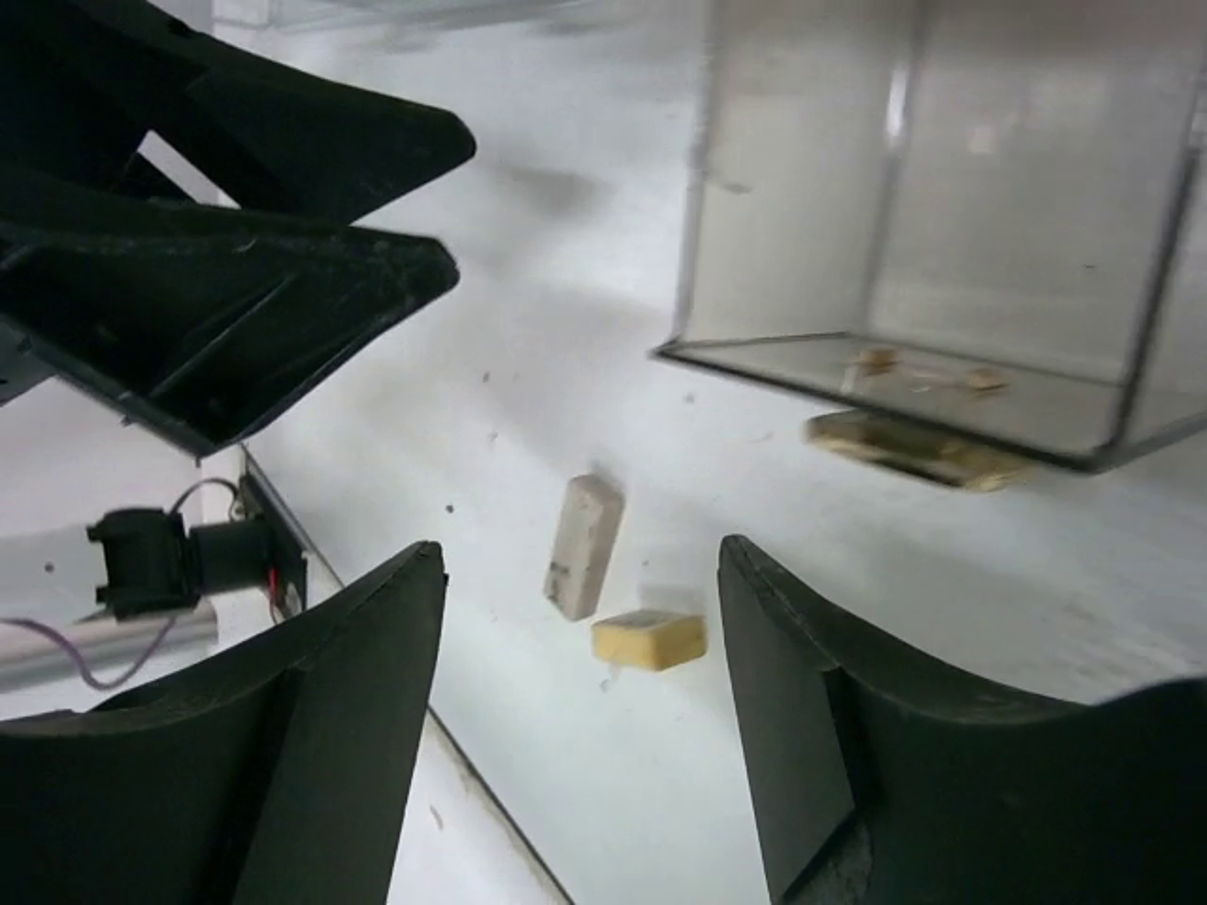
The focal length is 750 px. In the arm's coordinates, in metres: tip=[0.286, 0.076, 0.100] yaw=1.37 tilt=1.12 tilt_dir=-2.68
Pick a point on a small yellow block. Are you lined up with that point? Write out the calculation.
Small yellow block: pixel (647, 640)
Going straight down, the gripper lands at: (825, 510)
Error right in the picture ~ -0.051 m
Error up in the picture ~ -0.045 m
Picture right, in the arm's axes = (cos(yaw), sin(yaw)) = (cos(1.37), sin(1.37)) = (0.199, 0.980)
Picture up, in the arm's axes = (-sin(yaw), cos(yaw)) = (-0.980, 0.199)
Move = error right * picture right + error up * picture up = -0.051 * (0.199, 0.980) + (-0.045) * (-0.980, 0.199) = (0.034, -0.059) m
New position = tip + move = (0.286, 0.076) + (0.034, -0.059) = (0.320, 0.017) m
Distance to move = sqrt(0.034**2 + (-0.059)**2) = 0.068 m
Lined up (within 0.02 m)? 0.068 >= 0.02, so no
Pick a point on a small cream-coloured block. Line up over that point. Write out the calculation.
Small cream-coloured block: pixel (593, 508)
Going straight down, the gripper lands at: (825, 510)
Error right in the picture ~ -0.092 m
Error up in the picture ~ -0.010 m
Picture right, in the arm's axes = (cos(yaw), sin(yaw)) = (cos(1.37), sin(1.37)) = (0.199, 0.980)
Picture up, in the arm's axes = (-sin(yaw), cos(yaw)) = (-0.980, 0.199)
Move = error right * picture right + error up * picture up = -0.092 * (0.199, 0.980) + (-0.010) * (-0.980, 0.199) = (-0.009, -0.092) m
New position = tip + move = (0.286, 0.076) + (-0.009, -0.092) = (0.277, -0.016) m
Distance to move = sqrt((-0.009)**2 + (-0.092)**2) = 0.092 m
Lined up to begin with (within 0.02 m)? 0.092 >= 0.02, so no
